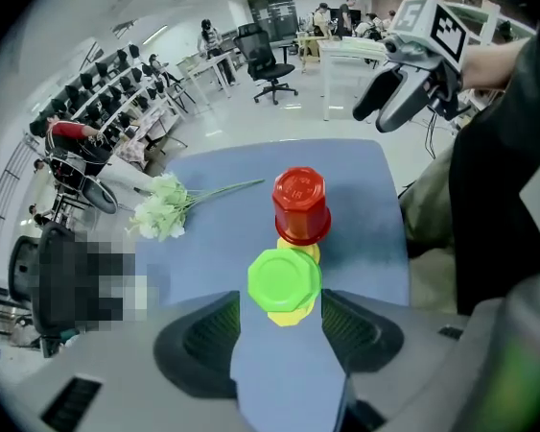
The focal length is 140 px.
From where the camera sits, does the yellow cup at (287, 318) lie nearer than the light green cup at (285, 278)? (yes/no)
no
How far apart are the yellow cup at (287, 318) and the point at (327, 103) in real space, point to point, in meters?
~1.889 meters
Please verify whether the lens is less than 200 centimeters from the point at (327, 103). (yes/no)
yes
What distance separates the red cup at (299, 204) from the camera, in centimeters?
Somewhere near 11.7 centimeters.
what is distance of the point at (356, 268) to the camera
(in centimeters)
21.6 centimeters.
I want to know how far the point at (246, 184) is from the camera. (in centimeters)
34.6 centimeters.
